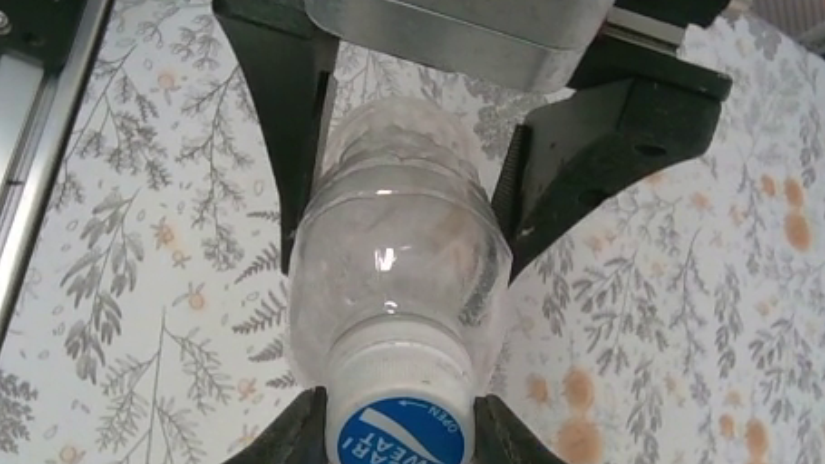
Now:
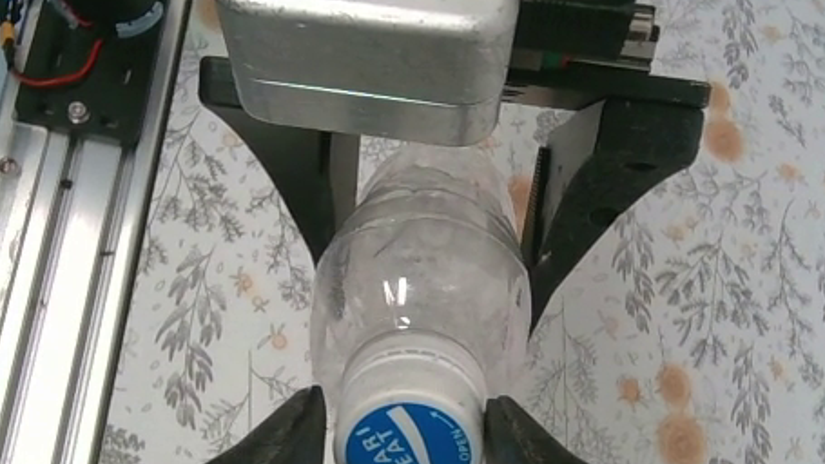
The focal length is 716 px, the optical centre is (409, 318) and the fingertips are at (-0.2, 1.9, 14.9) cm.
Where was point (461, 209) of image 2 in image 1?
[452, 181]
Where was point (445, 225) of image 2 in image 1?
[441, 198]
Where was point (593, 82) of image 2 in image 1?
[622, 59]
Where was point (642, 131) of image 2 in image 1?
[665, 114]
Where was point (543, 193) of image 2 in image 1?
[522, 170]
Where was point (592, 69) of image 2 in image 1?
[620, 46]
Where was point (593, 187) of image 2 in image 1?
[595, 166]
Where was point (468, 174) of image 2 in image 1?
[451, 144]
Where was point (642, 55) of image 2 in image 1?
[670, 39]
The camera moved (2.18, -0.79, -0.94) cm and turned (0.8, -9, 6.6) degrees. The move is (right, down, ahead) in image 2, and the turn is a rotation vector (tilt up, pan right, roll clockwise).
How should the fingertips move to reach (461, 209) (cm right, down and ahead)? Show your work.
In image 1: (452, 181)
Lens distortion: small
Without the rotation = (452, 181) rotated by (-0.8, 9, -6.6) degrees = (550, 178)
Disparity in x = 550 - 461 = 89 px
Pixels from centre = 550 - 409 = 141 px
Depth = (focal length · move right - pixels from centre · move ahead) / disparity = (716 · 2.18 - 141 · (-0.94)) / 89 = (1560.88 - (-132.54)) / 89 = 1693.42 / 89 = 19.0 cm
Right of the camera = (x - centre x) · depth / focal length = (461 - 409) · 19.0 / 716 = 1.4 cm
Down from the camera = (y - centre y) · depth / focal length = (209 - 318) · 19.0 / 716 = -2.9 cm
Offset = (right, down, depth) - fingertips = (1.4, -2.9, 19.0) - (-0.2, 1.9, 14.9) = (1.6, -4.8, 4.1) cm
Between the fingers? no
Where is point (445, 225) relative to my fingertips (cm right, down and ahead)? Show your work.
In image 1: (441, 198)
Lens distortion: small
Without the rotation = (441, 198) rotated by (-0.8, 9, -6.6) degrees = (541, 197)
Disparity in x = 541 - 445 = 96 px
Pixels from centre = 541 - 409 = 132 px
Depth = (focal length · move right - pixels from centre · move ahead) / disparity = (716 · 2.18 - 132 · (-0.94)) / 96 = (1560.88 - (-124.08)) / 96 = 1684.96 / 96 = 17.6 cm
Right of the camera = (x - centre x) · depth / focal length = (445 - 409) · 17.6 / 716 = 0.9 cm
Down from the camera = (y - centre y) · depth / focal length = (225 - 318) · 17.6 / 716 = -2.3 cm
Offset = (right, down, depth) - fingertips = (0.9, -2.3, 17.6) - (-0.2, 1.9, 14.9) = (1.1, -4.2, 2.7) cm
Between the fingers? no
